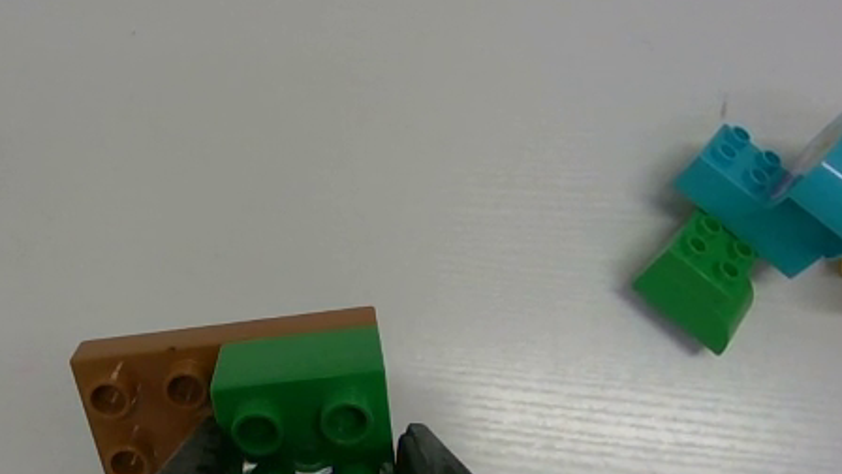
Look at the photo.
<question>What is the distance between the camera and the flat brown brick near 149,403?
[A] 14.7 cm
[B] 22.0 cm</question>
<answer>A</answer>
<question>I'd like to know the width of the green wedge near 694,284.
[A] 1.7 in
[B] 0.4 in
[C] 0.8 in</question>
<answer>A</answer>
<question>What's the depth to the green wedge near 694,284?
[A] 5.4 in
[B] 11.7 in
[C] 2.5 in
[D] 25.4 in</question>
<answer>B</answer>
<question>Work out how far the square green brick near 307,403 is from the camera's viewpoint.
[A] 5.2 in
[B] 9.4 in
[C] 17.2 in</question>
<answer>A</answer>
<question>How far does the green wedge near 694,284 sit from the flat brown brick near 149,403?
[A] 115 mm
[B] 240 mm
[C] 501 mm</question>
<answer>B</answer>
